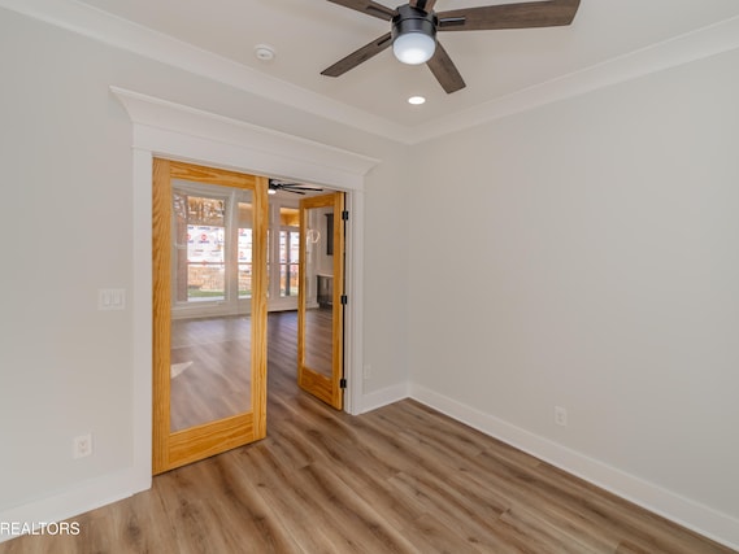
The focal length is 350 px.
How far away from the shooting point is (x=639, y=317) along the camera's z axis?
2239 mm

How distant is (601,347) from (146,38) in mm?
3546

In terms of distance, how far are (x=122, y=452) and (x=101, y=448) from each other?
0.12 meters

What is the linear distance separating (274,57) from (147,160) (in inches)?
42.1

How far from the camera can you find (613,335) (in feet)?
7.72

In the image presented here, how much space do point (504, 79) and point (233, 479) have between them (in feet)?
11.3

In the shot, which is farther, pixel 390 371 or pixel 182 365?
pixel 390 371

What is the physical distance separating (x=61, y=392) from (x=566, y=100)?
12.3ft

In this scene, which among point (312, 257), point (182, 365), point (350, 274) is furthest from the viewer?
point (312, 257)

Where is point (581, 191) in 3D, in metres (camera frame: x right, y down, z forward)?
(1.52, -0.62, 2.50)

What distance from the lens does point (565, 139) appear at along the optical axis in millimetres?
2568

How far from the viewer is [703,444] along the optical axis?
2.01m

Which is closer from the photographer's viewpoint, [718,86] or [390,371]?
[718,86]

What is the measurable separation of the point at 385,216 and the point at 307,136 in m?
1.09

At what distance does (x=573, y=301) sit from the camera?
8.37 ft

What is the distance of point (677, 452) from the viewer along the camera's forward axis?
2.09 meters

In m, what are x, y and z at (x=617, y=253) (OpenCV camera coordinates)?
(1.67, -0.16, 2.33)

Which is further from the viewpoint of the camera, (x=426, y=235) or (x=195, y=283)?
(x=426, y=235)

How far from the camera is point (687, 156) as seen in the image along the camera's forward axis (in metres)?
2.04

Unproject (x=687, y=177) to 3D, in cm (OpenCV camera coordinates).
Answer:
(188, -59, 204)

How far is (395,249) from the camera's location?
12.2 ft

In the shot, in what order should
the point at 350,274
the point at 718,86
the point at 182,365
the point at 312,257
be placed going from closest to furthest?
the point at 718,86 → the point at 182,365 → the point at 350,274 → the point at 312,257

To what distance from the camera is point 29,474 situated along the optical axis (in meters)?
1.96
